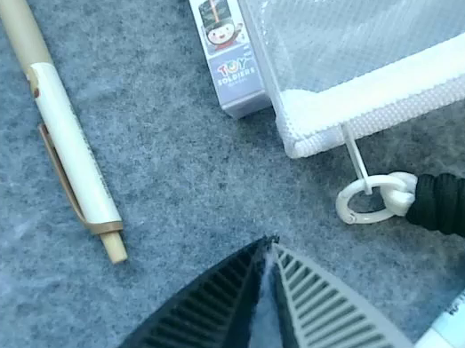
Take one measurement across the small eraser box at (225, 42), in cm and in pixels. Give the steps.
True span ≈ 1.5 cm
Endpoints: (204, 49), (247, 36)
Span in the image = √((247 − 204)² + (49 − 36)²) = 45 px
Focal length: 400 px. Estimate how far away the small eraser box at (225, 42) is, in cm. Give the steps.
Depth = focal length × true span / span in the image = 400 × 1.5 / 45 = 13.3 cm
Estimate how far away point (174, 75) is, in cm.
14.9
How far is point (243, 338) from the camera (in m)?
0.107
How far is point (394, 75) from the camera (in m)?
0.105
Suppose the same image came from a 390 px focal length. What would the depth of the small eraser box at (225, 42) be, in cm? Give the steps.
Depth = focal length × true span / span in the image = 390 × 1.5 / 45 = 13.0 cm
